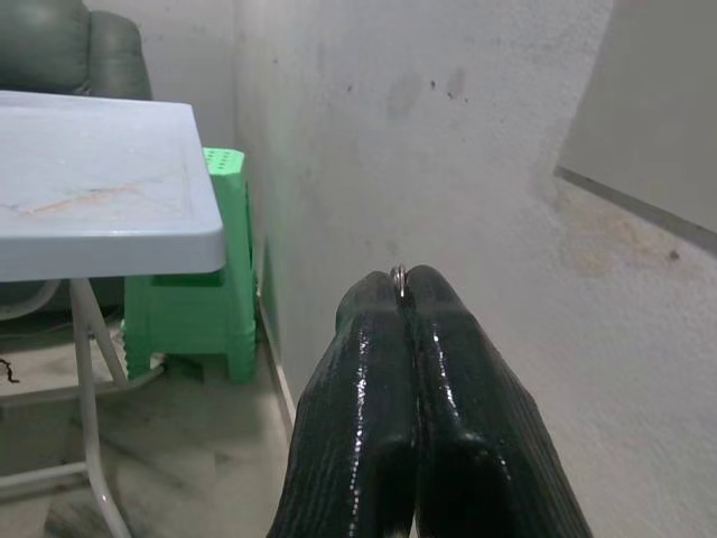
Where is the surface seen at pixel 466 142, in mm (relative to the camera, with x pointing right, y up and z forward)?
(87, 96, 378)

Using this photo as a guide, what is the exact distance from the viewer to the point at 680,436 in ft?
0.732

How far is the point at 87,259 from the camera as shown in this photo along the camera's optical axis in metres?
0.402

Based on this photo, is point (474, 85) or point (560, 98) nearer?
point (560, 98)

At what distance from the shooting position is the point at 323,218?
783mm

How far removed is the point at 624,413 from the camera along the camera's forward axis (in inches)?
9.85

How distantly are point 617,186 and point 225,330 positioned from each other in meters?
1.014

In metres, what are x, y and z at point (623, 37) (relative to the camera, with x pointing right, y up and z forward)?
(0.138, 0.117, 0.241)

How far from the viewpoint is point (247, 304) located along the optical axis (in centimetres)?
111.8

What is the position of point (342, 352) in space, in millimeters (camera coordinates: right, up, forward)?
(-3, -14, 69)

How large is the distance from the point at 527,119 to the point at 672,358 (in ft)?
0.565

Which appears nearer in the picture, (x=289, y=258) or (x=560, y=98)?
(x=560, y=98)

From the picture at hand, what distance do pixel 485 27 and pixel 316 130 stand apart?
1.577 feet

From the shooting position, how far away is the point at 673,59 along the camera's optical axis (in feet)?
0.711

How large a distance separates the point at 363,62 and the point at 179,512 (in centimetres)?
86.3

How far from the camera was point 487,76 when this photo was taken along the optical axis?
34.9 centimetres

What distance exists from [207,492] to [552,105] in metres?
0.939

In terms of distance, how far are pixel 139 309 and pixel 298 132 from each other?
1.819ft

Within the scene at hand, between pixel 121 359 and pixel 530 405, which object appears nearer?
pixel 530 405

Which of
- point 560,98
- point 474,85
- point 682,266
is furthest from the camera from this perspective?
point 474,85

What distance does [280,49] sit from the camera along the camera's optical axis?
1.001m

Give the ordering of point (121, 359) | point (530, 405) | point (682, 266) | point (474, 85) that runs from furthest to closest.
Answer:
1. point (121, 359)
2. point (474, 85)
3. point (682, 266)
4. point (530, 405)

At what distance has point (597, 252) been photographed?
263 millimetres
